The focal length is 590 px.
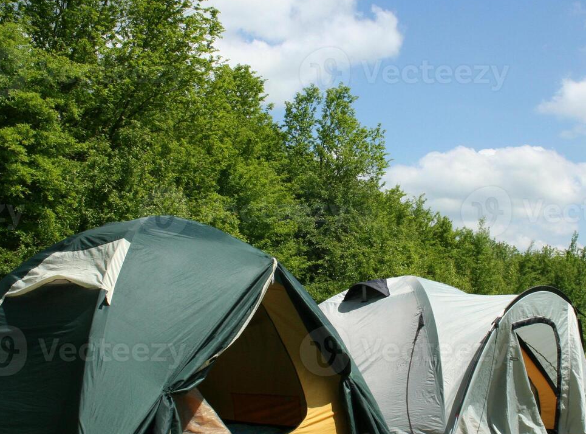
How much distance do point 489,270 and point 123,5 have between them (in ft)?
74.7

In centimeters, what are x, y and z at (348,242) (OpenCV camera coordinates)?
(207, 96, 2203)

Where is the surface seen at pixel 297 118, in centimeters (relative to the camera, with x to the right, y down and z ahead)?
(26, -474, 2888)

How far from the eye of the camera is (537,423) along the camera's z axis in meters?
7.22

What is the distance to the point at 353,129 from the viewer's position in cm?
2781

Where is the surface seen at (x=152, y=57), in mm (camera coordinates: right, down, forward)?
(-3747, -4252, 16181)

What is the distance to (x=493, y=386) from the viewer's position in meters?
7.12

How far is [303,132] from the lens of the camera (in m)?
28.5

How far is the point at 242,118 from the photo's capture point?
24.3m

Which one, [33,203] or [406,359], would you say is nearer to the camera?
[406,359]

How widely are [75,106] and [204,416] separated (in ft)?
33.3

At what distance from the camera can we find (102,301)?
529cm

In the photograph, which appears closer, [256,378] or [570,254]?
[256,378]

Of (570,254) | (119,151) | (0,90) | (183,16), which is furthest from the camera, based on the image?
(570,254)

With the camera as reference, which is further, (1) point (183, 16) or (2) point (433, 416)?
(1) point (183, 16)

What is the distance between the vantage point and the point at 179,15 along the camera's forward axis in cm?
1777

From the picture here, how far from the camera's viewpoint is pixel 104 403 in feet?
15.8

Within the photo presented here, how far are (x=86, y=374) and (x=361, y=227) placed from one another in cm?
1860

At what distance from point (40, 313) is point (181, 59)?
12.8 m

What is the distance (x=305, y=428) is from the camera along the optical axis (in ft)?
20.3

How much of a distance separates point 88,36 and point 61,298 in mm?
12336

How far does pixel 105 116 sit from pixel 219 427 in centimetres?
1214

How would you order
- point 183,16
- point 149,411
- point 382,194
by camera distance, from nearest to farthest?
point 149,411 → point 183,16 → point 382,194
